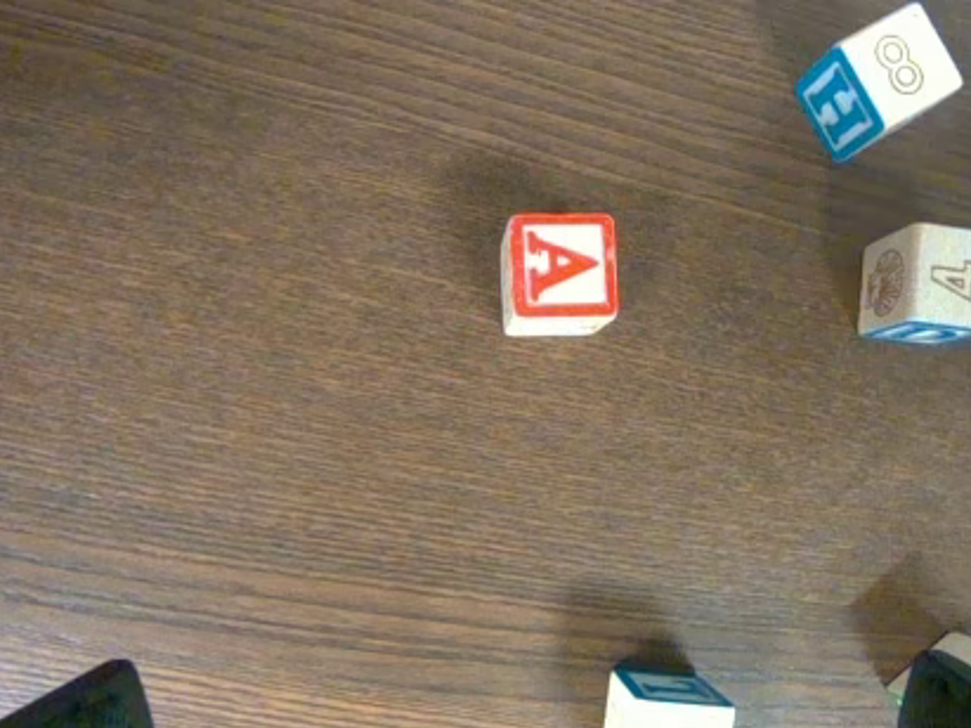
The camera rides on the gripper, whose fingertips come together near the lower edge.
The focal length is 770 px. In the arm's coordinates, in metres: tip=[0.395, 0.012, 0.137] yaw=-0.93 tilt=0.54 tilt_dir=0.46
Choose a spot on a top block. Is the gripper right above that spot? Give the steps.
Top block: at (884, 74)
Spot straight below the gripper: (477, 568)
Error right in the picture ~ 0.119 m
Error up in the picture ~ 0.152 m
Picture right, in the arm's axes = (cos(yaw), sin(yaw)) = (cos(-0.93), sin(-0.93)) = (0.598, -0.802)
Picture up, in the arm's axes = (-sin(yaw), cos(yaw)) = (0.802, 0.598)
Move = error right * picture right + error up * picture up = 0.119 * (0.598, -0.802) + 0.152 * (0.802, 0.598) = (0.193, -0.005) m
New position = tip + move = (0.395, 0.012) + (0.193, -0.005) = (0.588, 0.007) m
Length of the move = sqrt(0.193**2 + (-0.005)**2) = 0.193 m
Lined up (within 0.02 m)? 0.193 >= 0.02, so no
